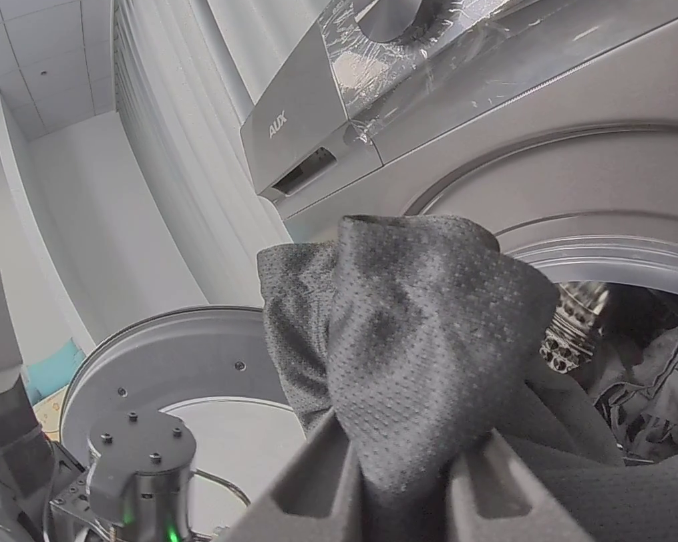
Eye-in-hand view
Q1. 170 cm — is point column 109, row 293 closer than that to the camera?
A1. Nope

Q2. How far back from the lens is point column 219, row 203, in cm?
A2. Approx. 190.7 cm

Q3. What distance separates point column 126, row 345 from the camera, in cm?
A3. Approx. 32.6 cm

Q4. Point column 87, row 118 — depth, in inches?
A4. Approx. 138.1 in

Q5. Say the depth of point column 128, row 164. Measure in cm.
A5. Approx. 367.9 cm

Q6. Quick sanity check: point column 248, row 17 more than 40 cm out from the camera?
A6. Yep

